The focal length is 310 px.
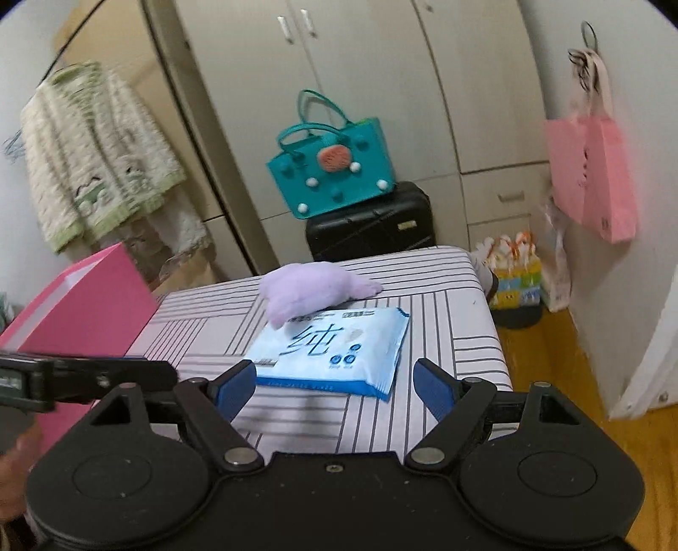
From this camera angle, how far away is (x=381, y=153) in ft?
2.451

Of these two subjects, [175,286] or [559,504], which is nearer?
[559,504]

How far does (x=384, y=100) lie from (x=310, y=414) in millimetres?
908

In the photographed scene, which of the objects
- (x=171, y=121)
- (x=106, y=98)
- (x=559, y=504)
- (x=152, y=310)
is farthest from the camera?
(x=171, y=121)

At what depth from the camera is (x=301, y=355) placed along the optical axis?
0.701 feet

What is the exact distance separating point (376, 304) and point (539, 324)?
3.279 ft

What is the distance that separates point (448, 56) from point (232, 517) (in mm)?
1041

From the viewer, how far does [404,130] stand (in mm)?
849

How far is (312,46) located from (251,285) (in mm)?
801

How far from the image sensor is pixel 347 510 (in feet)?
0.137

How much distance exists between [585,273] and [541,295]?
223 mm

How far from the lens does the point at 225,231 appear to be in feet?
4.120

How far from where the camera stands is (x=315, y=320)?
0.810 ft

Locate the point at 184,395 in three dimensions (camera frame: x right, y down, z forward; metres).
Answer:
(-0.043, 0.029, 0.080)

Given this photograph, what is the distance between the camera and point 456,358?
193 millimetres

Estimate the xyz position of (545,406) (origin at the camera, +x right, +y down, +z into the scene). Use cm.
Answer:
(5.9, 3.1, 6.9)

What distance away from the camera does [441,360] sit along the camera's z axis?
0.641 ft

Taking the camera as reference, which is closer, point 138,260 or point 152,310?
point 152,310

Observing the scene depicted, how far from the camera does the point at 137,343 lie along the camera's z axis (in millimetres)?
336

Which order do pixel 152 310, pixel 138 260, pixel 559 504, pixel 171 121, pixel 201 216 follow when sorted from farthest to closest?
pixel 138 260
pixel 201 216
pixel 171 121
pixel 152 310
pixel 559 504

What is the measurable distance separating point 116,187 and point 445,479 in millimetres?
1124

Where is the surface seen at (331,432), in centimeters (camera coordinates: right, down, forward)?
(-0.1, 8.3, 17.6)
